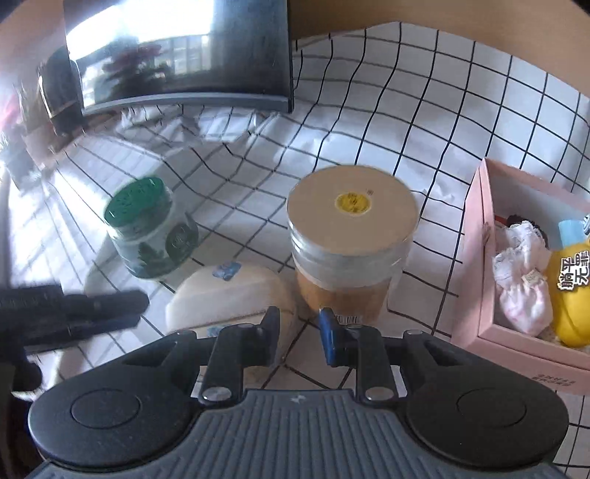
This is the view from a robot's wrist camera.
### Using a heat-style depth colormap where near is light and far is dark, would the beige lid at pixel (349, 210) or the dark monitor be the darker patch? Answer the beige lid or the dark monitor. Answer in JSON.
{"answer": "the dark monitor"}

### For someone being photographed and looking back at this camera, is the dark monitor on their right or left? Answer in JSON.
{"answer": "right"}

### After applying np.flipud to the image, which would appear higher, the dark monitor or the beige lid? Answer in JSON.
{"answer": "the beige lid"}

### Under the rule 'ignore the beige lid unless it is the nearer of it and the dark monitor to the lens', is the beige lid ignored? Answer in JSON.
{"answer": "no"}

### Tallying items from right to left across the image, does the dark monitor get tallied before the beige lid? Answer in JSON.
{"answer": "no"}

